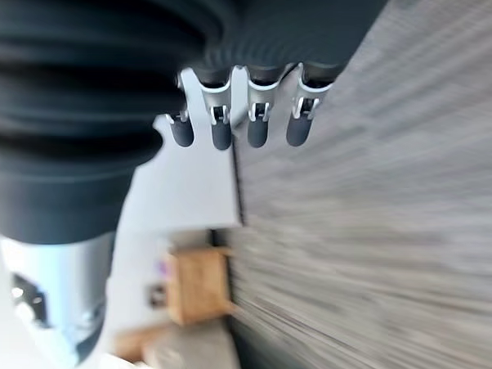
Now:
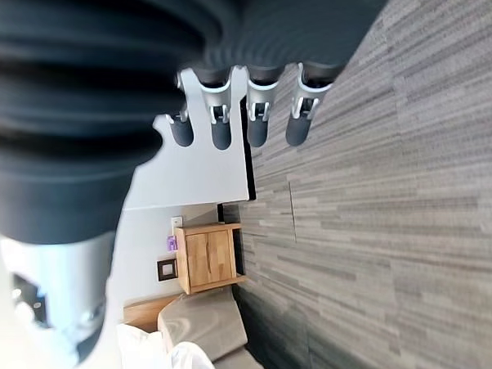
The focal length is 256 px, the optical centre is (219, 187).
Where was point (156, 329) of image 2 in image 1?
[145, 363]
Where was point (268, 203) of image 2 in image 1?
[257, 231]
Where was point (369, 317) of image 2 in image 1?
[355, 353]
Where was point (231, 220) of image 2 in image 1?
[223, 247]
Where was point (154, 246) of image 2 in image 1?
[145, 271]
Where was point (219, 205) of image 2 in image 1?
[210, 231]
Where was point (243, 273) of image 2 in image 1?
[236, 303]
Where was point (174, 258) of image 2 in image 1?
[165, 286]
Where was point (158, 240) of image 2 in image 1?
[150, 265]
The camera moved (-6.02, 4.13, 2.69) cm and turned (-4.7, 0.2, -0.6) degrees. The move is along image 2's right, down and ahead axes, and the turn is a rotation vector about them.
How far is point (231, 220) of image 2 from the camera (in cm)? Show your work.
In image 1: (223, 247)
Lens distortion: small
Corrected for the turn = (223, 247) rotated by (4.7, -0.2, 0.6) degrees = (222, 225)
Shift in x = 222 - 231 = -9 px, too small to triangulate
Depth by eye ≈ 184.3 cm
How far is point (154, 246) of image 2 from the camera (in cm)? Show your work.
In image 1: (145, 271)
Lens distortion: small
Corrected for the turn = (145, 271) rotated by (4.7, -0.2, 0.6) degrees = (145, 248)
Shift in x = 145 - 154 = -9 px, too small to triangulate
Depth by eye ≈ 177.5 cm
